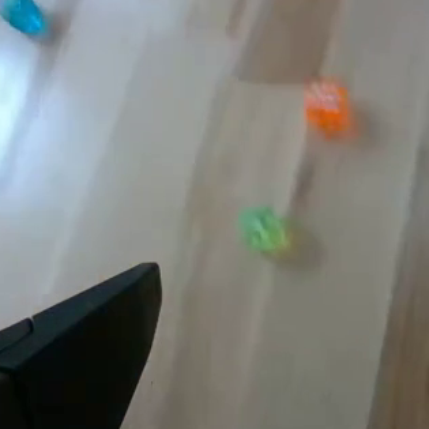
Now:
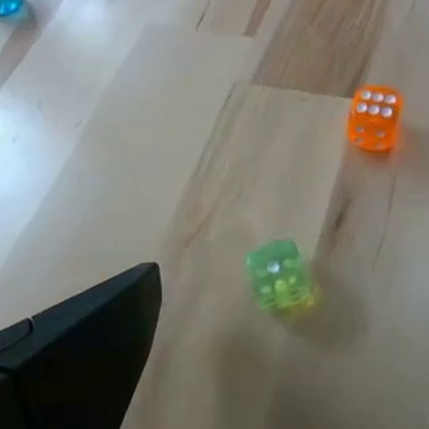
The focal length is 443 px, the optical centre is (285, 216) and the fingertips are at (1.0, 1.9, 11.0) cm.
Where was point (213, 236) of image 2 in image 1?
[215, 207]
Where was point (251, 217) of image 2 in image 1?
[240, 189]
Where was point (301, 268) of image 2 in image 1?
[276, 224]
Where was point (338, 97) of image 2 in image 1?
[301, 85]
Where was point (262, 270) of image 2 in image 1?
[251, 227]
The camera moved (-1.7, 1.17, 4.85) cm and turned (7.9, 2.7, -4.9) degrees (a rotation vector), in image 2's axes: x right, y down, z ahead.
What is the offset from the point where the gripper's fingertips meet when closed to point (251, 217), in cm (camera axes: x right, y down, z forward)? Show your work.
In image 1: (240, 189)
Lens distortion: small
With the camera's turn undone = (240, 189) rotated by (-7.9, -2.7, 4.9) degrees = (219, 245)
Shift in x = 219 - 251 = -32 px
Pixels from centre = 219 - 285 = -66 px
Depth = (focal length × move right - pixels from centre × move ahead) / shift = (443 × (-1.7) - (-66) × 4.85) / (-32) = (-753.1 - (-320.1)) / (-32) = -433 / (-32) = 13.5 cm
Right of the camera = (x - centre x) × depth / focal length = (251 - 285) × 13.5 / 443 = -1.0 cm
Down from the camera = (y - centre y) × depth / focal length = (217 - 216) × 13.5 / 443 = 0.0 cm
Offset = (right, down, depth) - fingertips = (-1.0, 0.0, 13.5) - (1.0, 1.9, 11.0) = (-2.0, -1.9, 2.5) cm
If I closed now, would that point be between the fingertips? no
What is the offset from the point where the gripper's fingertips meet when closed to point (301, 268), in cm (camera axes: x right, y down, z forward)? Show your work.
In image 1: (276, 224)
Lens distortion: small
With the camera's turn undone = (276, 224) rotated by (-7.9, -2.7, 4.9) degrees = (252, 284)
Shift in x = 252 - 301 = -49 px
Pixels from centre = 252 - 285 = -33 px
Depth = (focal length × move right - pixels from centre × move ahead) / shift = (443 × (-1.7) - (-33) × 4.85) / (-49) = (-753.1 - (-160.05)) / (-49) = -593.05 / (-49) = 12.1 cm
Right of the camera = (x - centre x) × depth / focal length = (301 - 285) × 12.1 / 443 = 0.4 cm
Down from the camera = (y - centre y) × depth / focal length = (268 - 216) × 12.1 / 443 = 1.4 cm
Offset = (right, down, depth) - fingertips = (0.4, 1.4, 12.1) - (1.0, 1.9, 11.0) = (-0.6, -0.5, 1.1) cm
If I closed now, would that point be between the fingertips? maybe
